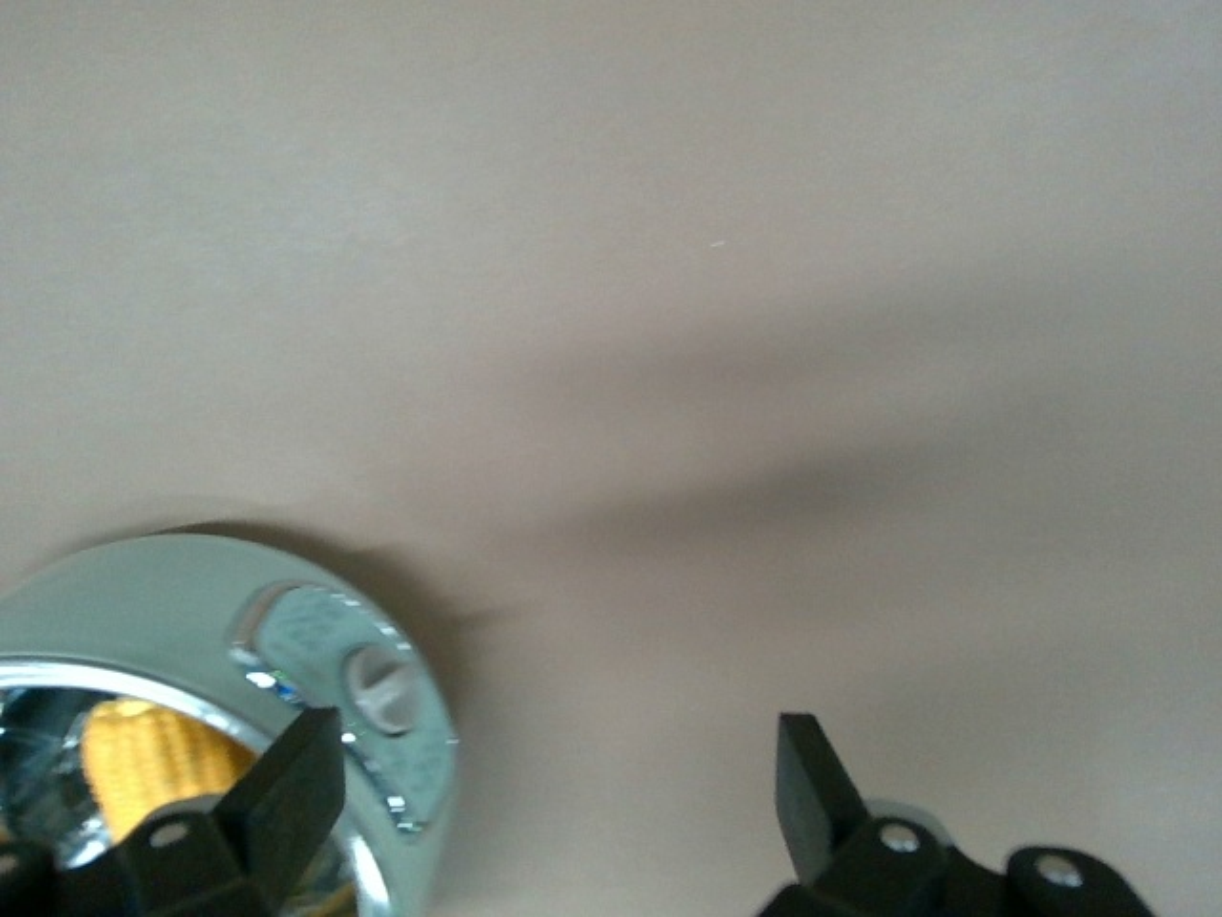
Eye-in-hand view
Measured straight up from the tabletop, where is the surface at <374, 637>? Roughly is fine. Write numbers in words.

six centimetres

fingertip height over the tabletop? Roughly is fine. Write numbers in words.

twenty-two centimetres

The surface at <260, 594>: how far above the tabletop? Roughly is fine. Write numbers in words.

seven centimetres

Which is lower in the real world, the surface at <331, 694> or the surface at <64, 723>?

the surface at <64, 723>

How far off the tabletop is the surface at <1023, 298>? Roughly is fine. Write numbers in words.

zero centimetres

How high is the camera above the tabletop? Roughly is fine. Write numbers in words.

thirty-six centimetres

